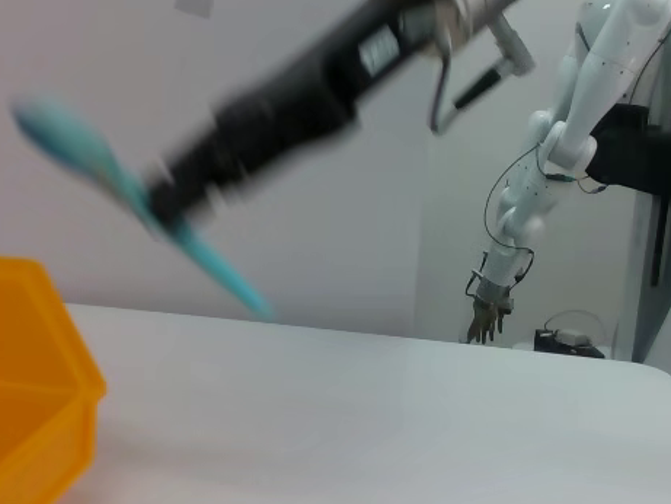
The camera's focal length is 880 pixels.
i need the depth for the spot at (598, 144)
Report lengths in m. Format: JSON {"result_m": 1.939}
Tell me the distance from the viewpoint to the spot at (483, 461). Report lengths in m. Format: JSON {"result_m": 0.524}
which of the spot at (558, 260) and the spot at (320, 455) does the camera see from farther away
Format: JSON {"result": "spot at (558, 260)"}
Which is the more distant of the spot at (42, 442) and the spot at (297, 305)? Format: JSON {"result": "spot at (297, 305)"}
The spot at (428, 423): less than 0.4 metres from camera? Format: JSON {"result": false}
